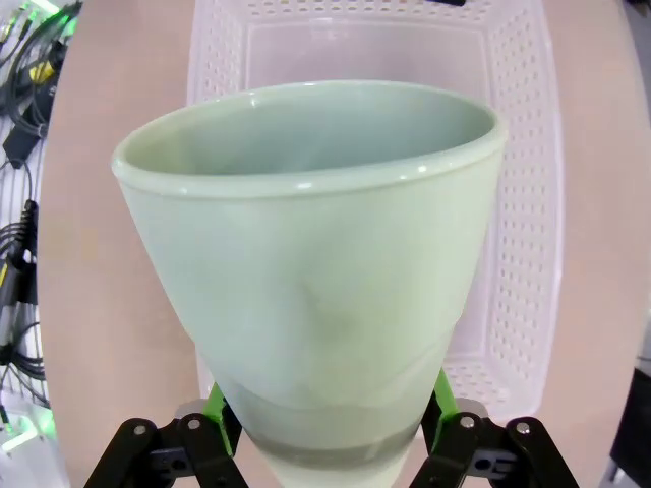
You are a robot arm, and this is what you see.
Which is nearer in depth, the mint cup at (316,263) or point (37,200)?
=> the mint cup at (316,263)
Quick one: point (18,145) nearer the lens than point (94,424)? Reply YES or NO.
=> NO
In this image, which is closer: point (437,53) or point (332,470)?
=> point (332,470)
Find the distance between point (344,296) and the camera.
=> 6.3cm
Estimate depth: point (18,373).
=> 42.2cm
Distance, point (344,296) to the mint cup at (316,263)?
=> 0.8cm
